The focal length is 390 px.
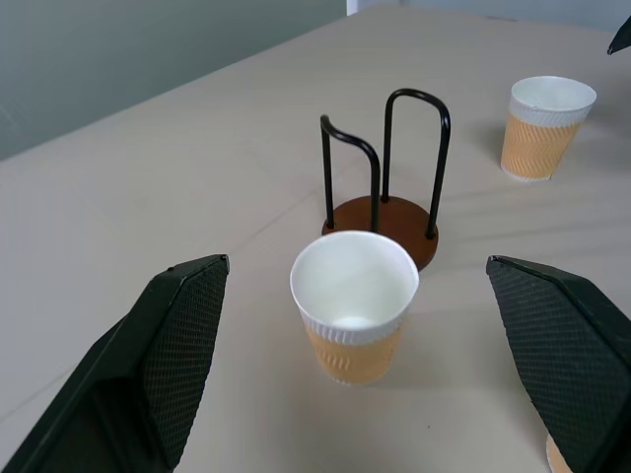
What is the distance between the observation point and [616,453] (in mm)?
63

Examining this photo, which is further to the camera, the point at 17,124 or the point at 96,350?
the point at 17,124

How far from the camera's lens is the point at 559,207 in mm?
364

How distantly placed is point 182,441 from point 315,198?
35.3 centimetres

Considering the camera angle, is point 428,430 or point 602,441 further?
point 428,430

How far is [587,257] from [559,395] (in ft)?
0.993

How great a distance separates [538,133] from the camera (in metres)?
0.355

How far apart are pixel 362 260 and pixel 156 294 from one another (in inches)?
7.44

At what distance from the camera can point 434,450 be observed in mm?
235

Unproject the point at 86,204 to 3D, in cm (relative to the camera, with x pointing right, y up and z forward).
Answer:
(-27.8, 4.0, 46.3)

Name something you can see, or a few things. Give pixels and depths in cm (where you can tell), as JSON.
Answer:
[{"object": "paper cups", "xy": [355, 316], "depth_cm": 28.4}, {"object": "wire cup holder", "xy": [383, 201]}]

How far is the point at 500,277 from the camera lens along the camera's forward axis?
0.099m

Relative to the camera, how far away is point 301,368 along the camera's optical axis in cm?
27.8

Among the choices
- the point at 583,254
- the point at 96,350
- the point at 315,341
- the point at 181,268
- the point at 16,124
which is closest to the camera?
the point at 96,350

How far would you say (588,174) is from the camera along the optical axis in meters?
0.391

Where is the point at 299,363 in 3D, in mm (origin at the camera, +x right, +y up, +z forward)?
(-13, -91, 280)

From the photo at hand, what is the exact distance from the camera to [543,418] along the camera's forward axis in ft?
0.256

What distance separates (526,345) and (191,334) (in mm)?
72
